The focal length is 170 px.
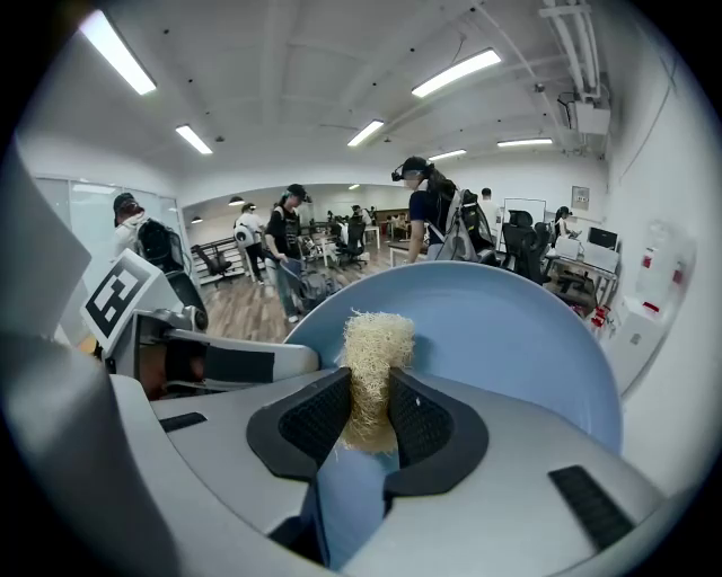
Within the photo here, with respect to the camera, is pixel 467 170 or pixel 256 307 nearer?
pixel 256 307

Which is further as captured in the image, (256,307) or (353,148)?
(353,148)

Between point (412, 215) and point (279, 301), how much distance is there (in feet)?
7.776

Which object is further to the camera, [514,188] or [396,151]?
[396,151]

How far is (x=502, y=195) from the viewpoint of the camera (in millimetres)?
3831

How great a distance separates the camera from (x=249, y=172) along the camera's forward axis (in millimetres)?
3254

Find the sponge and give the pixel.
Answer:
(373, 349)

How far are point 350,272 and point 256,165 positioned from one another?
11.982 ft

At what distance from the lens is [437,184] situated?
2.932 ft

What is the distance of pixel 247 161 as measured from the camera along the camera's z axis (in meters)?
3.096

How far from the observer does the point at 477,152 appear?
383.0cm

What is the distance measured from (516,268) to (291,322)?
2.736 metres

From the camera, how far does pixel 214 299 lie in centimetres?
274.1

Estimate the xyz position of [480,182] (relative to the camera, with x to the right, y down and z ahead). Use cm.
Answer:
(340.4, -327.6, 422.5)

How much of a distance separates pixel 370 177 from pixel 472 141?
3190 millimetres

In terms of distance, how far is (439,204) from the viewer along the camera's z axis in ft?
3.064

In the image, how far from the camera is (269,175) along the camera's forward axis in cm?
350.5

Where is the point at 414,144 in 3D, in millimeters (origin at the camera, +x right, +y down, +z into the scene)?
(1395, -4461, 4298)
